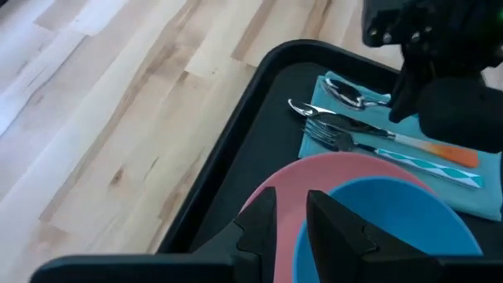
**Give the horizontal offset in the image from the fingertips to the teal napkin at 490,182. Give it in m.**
0.245 m right, roughly.

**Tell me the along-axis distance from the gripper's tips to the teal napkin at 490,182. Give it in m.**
Roughly 0.180 m.

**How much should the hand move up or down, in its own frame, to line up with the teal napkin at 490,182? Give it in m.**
Move the gripper 0.083 m down.

